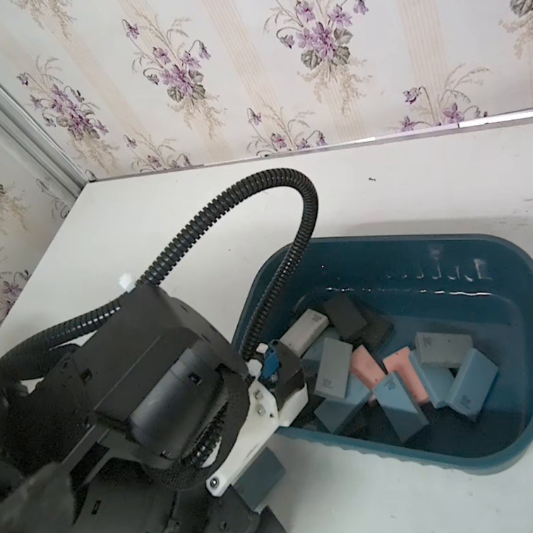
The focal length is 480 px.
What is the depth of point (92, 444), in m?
0.192
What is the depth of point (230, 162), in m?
0.720
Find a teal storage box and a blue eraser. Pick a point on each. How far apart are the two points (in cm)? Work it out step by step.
Teal storage box: pixel (443, 283), depth ≈ 42.0 cm
Blue eraser: pixel (471, 386), depth ≈ 35.7 cm
Difference across the image ≈ 6.5 cm
Depth difference = 42.0 - 35.7 = 6.3 cm
Total distance = √(difference across the image² + depth difference²) = √(6.5² + 6.3²) = 9.1 cm
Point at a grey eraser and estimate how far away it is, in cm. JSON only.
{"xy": [334, 365], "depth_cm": 39.7}
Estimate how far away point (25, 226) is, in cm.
80.3
